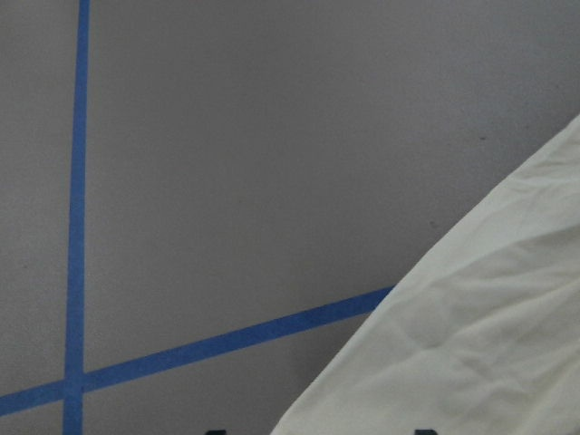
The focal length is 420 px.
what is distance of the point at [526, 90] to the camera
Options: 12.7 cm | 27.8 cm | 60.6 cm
27.8 cm
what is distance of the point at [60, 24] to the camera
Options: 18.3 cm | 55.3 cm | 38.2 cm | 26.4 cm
38.2 cm
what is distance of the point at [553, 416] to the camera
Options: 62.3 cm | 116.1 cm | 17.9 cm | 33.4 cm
17.9 cm
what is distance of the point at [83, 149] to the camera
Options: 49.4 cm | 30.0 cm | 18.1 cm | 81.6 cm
30.0 cm
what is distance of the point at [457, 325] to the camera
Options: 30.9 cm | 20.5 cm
20.5 cm
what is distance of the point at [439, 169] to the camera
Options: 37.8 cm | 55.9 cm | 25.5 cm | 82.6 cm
25.5 cm
